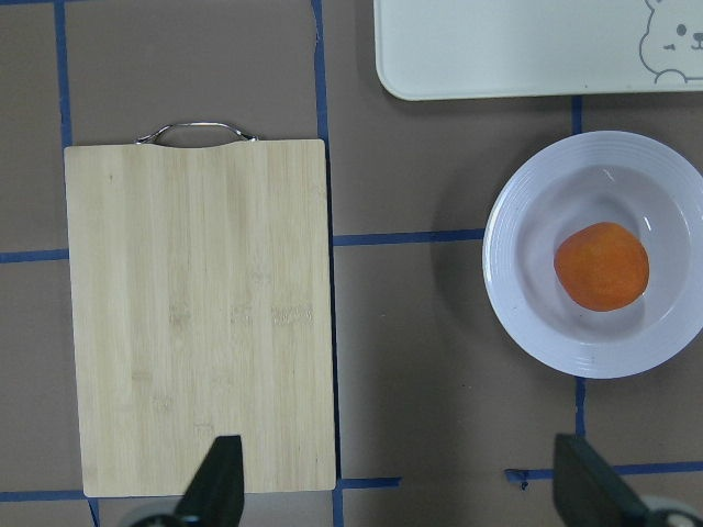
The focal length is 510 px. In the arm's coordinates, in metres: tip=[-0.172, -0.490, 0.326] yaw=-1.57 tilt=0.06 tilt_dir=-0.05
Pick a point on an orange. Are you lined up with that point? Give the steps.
Orange: pixel (601, 262)
Where the gripper would land: (367, 308)
Offset right in the picture: about 0.193 m
Offset up in the picture: about 0.045 m
Picture right, in the arm's axes = (cos(yaw), sin(yaw)) = (cos(-1.57), sin(-1.57)) = (0.001, -1.000)
Picture up, in the arm's axes = (-sin(yaw), cos(yaw)) = (1.000, 0.001)
Move = offset right * picture right + offset up * picture up = 0.193 * (0.001, -1.000) + 0.045 * (1.000, 0.001) = (0.045, -0.193) m
Goal = tip + move = (-0.172, -0.490) + (0.045, -0.193) = (-0.127, -0.683) m
Length of the move = sqrt(0.045^2 + (-0.193)^2) = 0.198 m
Lined up (within 0.02 m)? 0.198 >= 0.02, so no
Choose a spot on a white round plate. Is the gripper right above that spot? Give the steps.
White round plate: pixel (623, 178)
Where the gripper would land: (367, 308)
Offset right in the picture: about 0.235 m
Offset up in the picture: about 0.120 m
Picture right, in the arm's axes = (cos(yaw), sin(yaw)) = (cos(-1.57), sin(-1.57)) = (0.001, -1.000)
Picture up, in the arm's axes = (-sin(yaw), cos(yaw)) = (1.000, 0.001)
Move = offset right * picture right + offset up * picture up = 0.235 * (0.001, -1.000) + 0.120 * (1.000, 0.001) = (0.120, -0.235) m
Goal = tip + move = (-0.172, -0.490) + (0.120, -0.235) = (-0.052, -0.725) m
Length of the move = sqrt(0.120^2 + (-0.235)^2) = 0.264 m
Lined up (within 0.02 m)? 0.264 >= 0.02, so no
